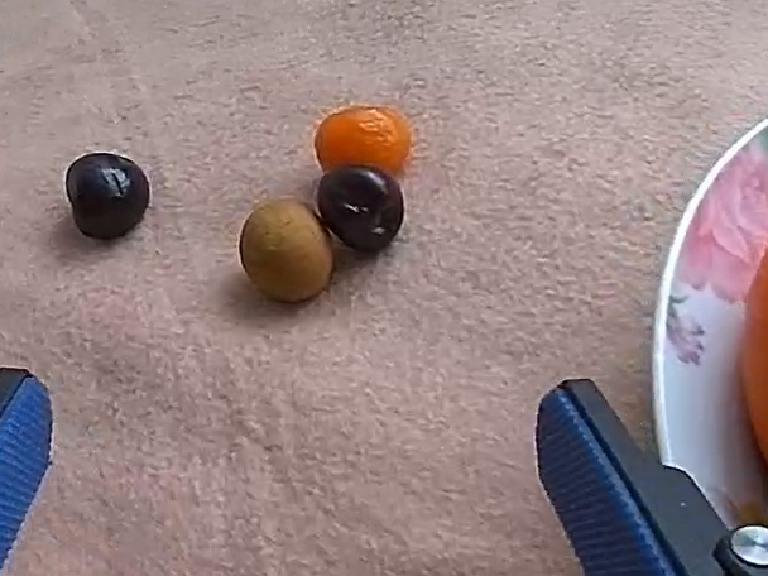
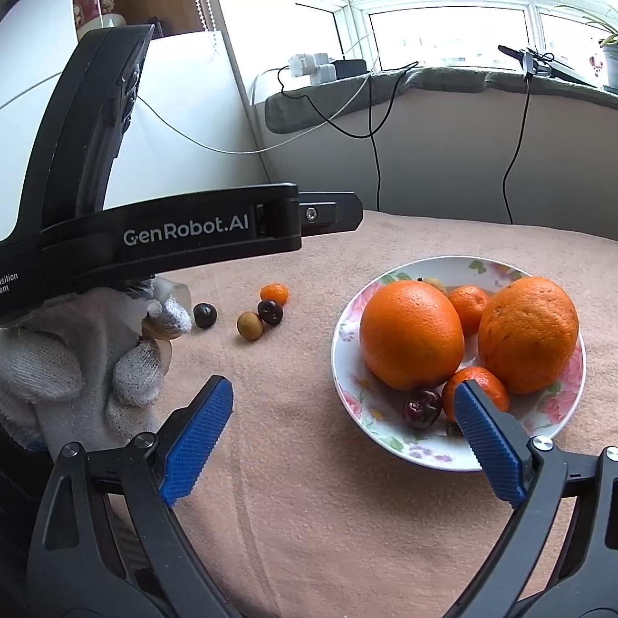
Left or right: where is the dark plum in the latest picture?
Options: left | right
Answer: right
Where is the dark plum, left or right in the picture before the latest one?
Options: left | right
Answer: left
